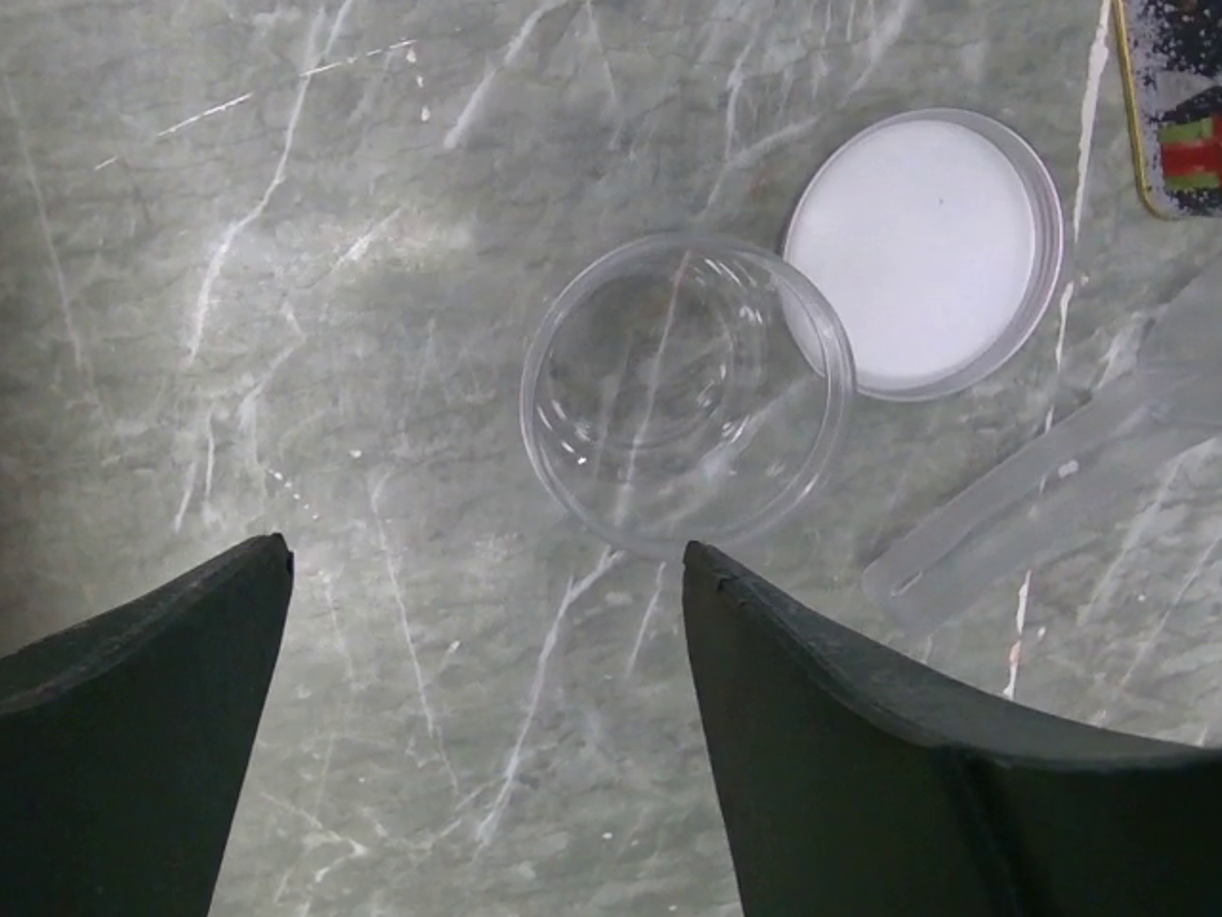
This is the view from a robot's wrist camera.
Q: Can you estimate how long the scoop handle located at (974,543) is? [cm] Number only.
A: 10.8
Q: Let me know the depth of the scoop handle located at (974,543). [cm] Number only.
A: 28.2
